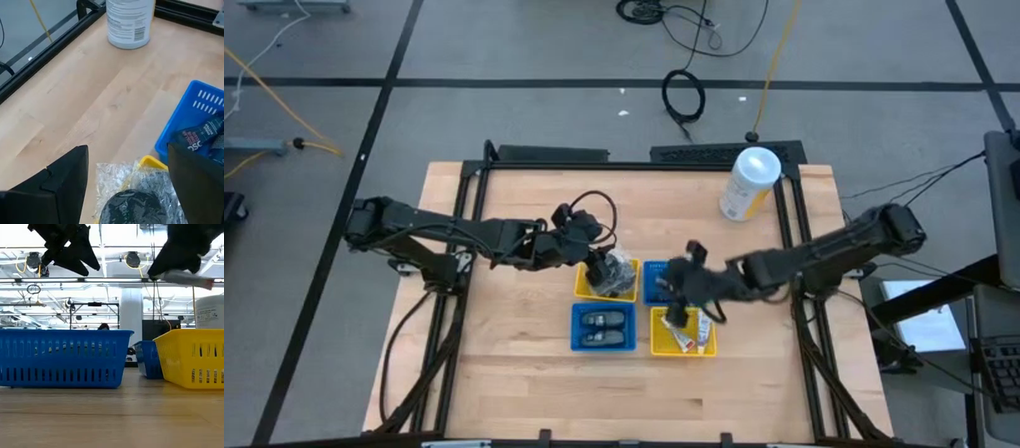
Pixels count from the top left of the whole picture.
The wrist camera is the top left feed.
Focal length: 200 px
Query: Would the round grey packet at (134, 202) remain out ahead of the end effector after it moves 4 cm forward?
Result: yep
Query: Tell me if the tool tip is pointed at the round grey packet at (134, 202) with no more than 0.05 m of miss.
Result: nope
